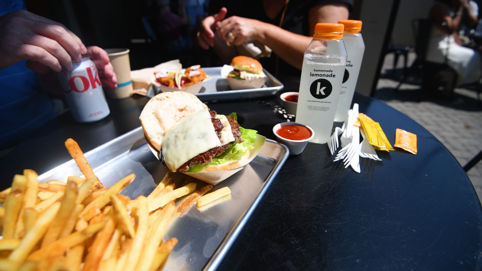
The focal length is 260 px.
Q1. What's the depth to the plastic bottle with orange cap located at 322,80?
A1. 35.9 cm

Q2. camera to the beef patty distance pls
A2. 31.2 cm

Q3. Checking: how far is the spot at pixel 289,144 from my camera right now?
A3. 36.9 cm

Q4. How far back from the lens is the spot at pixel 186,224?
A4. 28.3 cm

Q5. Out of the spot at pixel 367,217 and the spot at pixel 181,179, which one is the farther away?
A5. The spot at pixel 181,179

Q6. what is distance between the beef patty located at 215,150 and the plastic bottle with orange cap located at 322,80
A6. 17.9 cm

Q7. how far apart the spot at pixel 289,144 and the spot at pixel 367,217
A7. 13.6 cm

